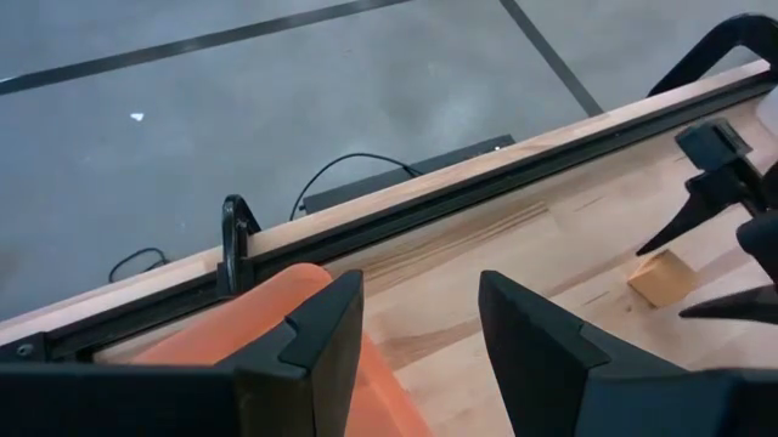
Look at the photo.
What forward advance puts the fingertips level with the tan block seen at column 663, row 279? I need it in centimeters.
17.3 cm
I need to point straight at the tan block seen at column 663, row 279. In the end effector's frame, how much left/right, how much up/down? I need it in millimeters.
Right by 200 mm, then down by 90 mm
